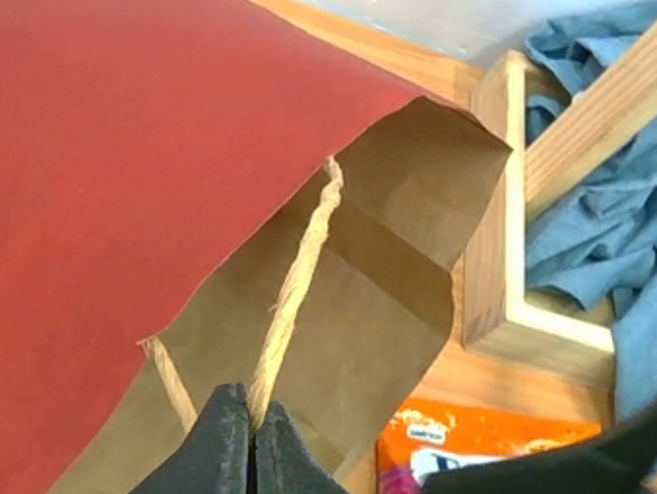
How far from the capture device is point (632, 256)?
1.811 feet

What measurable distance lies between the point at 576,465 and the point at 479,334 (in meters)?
0.201

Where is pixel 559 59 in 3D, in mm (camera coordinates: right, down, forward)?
(172, -140, 605)

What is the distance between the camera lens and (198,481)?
9.5cm

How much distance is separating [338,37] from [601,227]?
0.249m

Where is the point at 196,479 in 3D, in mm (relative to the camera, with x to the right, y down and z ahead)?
(-17, 30, 96)

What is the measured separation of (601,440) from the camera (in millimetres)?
303

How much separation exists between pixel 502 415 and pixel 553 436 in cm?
3.3

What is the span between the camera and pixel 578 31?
1.991 ft

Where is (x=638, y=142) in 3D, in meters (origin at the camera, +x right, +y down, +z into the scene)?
(0.194, -0.064, 0.503)

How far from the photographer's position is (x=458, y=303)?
531 millimetres

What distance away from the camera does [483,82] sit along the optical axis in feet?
2.036

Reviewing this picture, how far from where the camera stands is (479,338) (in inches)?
19.81

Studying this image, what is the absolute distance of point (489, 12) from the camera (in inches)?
24.50

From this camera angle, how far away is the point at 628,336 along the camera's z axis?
19.56 inches
